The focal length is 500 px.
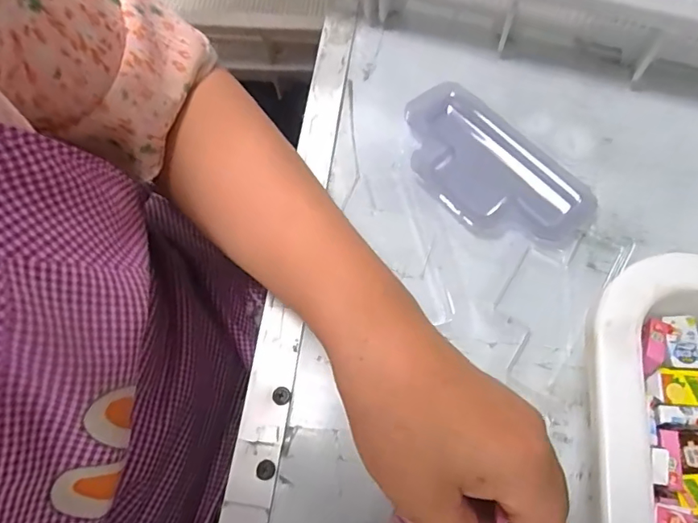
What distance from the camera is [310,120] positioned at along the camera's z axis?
358 millimetres

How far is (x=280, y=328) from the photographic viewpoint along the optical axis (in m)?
0.29

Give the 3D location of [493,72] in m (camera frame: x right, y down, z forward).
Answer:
(0.106, -0.138, 0.368)

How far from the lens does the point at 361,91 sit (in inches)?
14.72

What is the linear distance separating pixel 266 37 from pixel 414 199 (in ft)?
1.15

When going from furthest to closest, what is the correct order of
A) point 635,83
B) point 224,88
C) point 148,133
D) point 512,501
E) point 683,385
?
point 635,83, point 224,88, point 148,133, point 683,385, point 512,501

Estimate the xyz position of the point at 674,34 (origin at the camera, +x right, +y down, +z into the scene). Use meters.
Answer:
(0.214, -0.149, 0.323)

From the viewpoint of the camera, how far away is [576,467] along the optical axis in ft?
0.82

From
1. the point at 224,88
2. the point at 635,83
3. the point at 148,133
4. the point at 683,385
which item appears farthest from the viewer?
the point at 635,83

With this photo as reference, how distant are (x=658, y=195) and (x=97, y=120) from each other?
0.33 m

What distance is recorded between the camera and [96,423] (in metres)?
0.20

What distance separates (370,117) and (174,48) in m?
0.14

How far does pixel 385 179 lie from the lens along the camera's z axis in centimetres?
33.6

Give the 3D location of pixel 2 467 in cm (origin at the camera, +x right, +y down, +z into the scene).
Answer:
(-12.0, 7.2, 17.8)

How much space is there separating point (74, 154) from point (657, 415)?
271mm

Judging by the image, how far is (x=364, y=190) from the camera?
336 mm

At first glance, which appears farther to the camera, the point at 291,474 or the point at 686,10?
the point at 686,10

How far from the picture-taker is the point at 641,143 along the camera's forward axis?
33.4 cm

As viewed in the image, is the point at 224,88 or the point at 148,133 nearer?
the point at 148,133

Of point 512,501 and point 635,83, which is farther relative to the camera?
point 635,83

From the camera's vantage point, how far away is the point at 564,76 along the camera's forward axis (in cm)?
36.8

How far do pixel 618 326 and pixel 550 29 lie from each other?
253 millimetres

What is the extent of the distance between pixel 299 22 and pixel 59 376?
466mm
